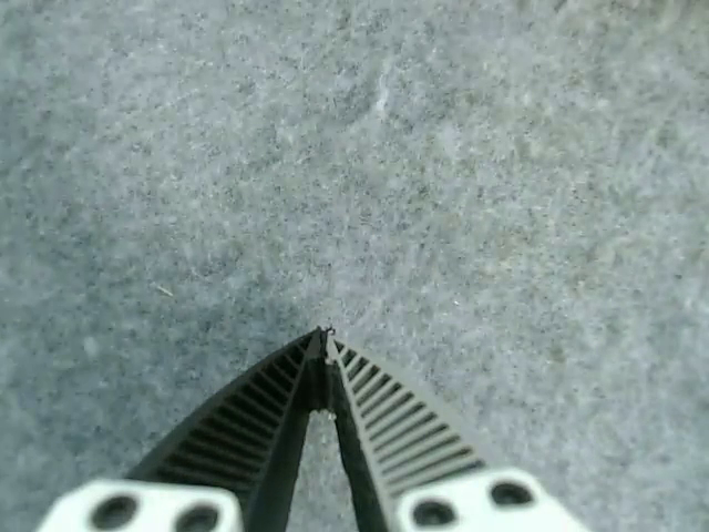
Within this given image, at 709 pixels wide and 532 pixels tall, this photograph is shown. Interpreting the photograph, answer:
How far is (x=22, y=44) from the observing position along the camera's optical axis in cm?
15.1

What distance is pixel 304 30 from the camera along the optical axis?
149mm

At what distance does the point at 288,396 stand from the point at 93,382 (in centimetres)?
6.7

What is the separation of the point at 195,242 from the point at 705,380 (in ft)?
0.475

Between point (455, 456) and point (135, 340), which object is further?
point (135, 340)

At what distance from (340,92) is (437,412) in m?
0.096

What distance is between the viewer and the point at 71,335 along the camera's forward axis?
140 mm

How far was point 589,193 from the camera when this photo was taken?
0.464 ft

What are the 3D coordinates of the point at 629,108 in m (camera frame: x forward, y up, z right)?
(0.144, 0.045, 0.079)

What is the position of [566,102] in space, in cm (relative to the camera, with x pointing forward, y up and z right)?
(14.5, 4.7, 6.1)

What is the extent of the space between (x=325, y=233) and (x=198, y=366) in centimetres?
5.1

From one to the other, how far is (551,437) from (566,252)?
0.165 feet

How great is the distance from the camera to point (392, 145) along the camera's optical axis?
0.144m

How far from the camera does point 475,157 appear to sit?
143 mm

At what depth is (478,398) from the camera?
13.5 centimetres

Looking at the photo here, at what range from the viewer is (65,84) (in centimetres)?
14.9

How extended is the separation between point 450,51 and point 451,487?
0.398 feet

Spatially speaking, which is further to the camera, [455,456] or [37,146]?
[37,146]

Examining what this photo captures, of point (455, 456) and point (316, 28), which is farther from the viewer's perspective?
point (316, 28)

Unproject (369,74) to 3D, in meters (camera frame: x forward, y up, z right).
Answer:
(0.147, 0.056, 0.005)

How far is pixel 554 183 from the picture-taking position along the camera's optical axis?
0.142 m
